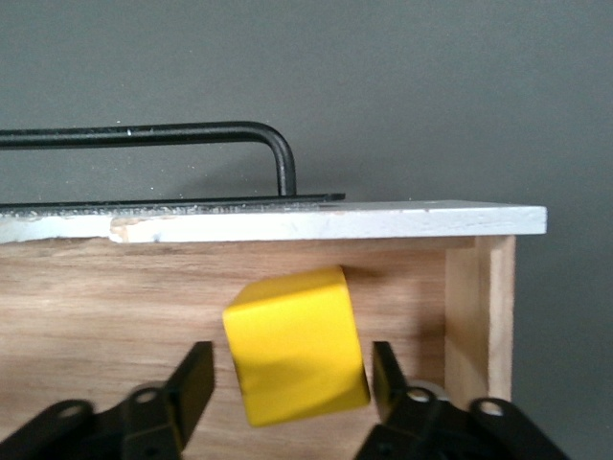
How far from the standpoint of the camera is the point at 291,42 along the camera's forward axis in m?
0.282

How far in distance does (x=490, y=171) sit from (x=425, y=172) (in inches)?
2.05

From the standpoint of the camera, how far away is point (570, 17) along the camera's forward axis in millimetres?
278

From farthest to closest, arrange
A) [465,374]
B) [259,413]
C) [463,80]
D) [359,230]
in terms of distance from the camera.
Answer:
[463,80] > [465,374] > [259,413] > [359,230]

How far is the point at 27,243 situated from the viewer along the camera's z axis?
186mm

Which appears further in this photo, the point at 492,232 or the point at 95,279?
the point at 95,279

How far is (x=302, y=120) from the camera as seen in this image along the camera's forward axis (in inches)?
11.41

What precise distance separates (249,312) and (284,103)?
0.197 m

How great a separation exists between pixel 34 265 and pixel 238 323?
0.408 feet

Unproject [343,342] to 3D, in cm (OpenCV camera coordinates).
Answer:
(1.3, 4.2, 14.1)

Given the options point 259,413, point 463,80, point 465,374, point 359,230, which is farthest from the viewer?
point 463,80

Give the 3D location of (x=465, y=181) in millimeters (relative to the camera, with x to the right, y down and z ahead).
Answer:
(125, -40, 295)

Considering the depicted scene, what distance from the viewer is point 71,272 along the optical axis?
18.9cm

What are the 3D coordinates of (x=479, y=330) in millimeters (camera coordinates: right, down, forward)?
(69, 40, 150)

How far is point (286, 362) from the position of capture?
141mm

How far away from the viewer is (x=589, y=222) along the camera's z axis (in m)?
0.299

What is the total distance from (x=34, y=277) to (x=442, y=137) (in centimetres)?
28.4

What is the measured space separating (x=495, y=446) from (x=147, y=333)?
16.8cm

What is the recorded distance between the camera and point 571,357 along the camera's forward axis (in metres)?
0.313

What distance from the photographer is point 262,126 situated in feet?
0.488

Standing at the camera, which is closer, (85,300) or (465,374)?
(465,374)

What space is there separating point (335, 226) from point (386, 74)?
0.214 metres

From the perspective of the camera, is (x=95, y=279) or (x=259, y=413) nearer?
(x=259, y=413)
